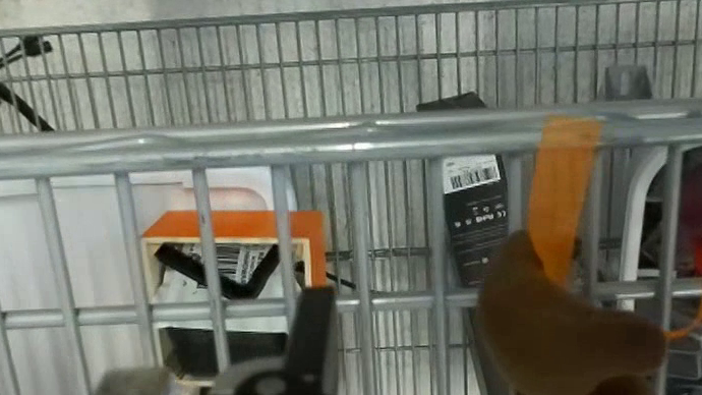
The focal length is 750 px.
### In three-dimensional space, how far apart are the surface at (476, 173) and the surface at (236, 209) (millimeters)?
205mm

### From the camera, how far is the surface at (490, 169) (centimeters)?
63.3cm

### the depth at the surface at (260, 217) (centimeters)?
59.0cm

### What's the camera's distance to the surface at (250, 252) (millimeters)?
598mm

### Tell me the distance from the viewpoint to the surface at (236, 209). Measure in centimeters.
60.5cm

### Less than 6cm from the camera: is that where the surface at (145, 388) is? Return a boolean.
false

